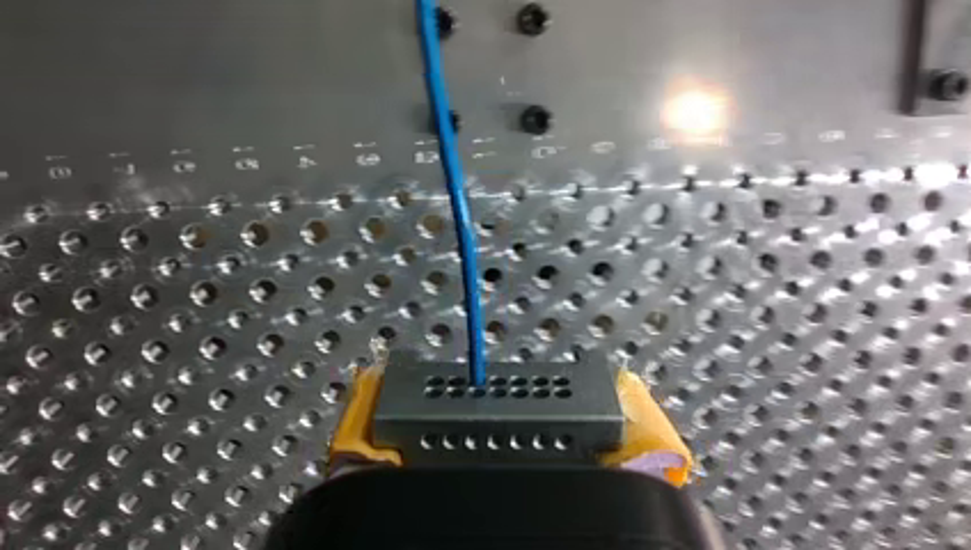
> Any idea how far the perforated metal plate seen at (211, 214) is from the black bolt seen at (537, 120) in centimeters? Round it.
about 11 centimeters
